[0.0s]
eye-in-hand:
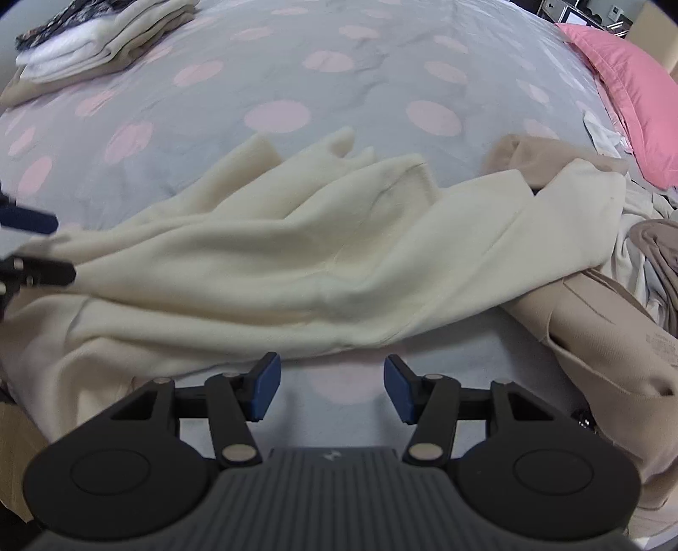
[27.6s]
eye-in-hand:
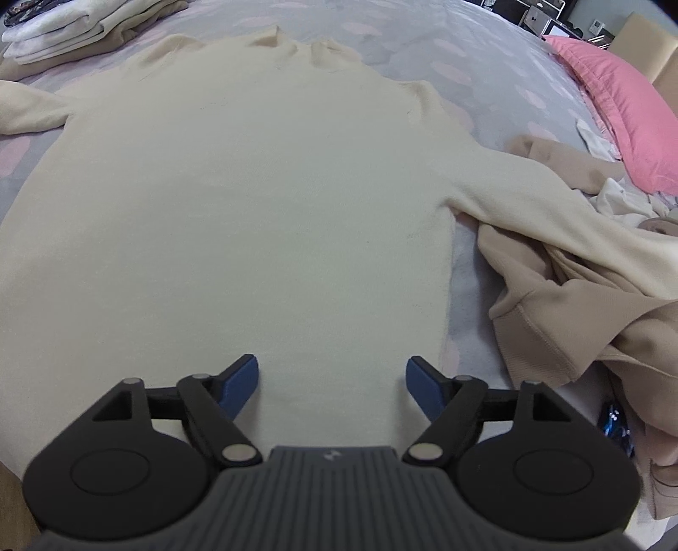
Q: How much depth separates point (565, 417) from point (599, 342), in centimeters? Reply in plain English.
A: 8 centimetres more distance.
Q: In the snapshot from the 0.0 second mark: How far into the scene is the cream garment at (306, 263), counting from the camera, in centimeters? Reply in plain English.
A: 22 centimetres from the camera.
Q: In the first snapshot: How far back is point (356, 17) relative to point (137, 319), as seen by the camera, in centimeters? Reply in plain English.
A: My estimate is 28 centimetres.
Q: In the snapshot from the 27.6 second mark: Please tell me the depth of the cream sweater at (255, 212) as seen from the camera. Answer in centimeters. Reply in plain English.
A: It's about 20 centimetres away.
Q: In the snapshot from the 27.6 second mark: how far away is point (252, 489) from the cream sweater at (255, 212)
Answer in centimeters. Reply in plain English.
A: Around 18 centimetres, point to point.
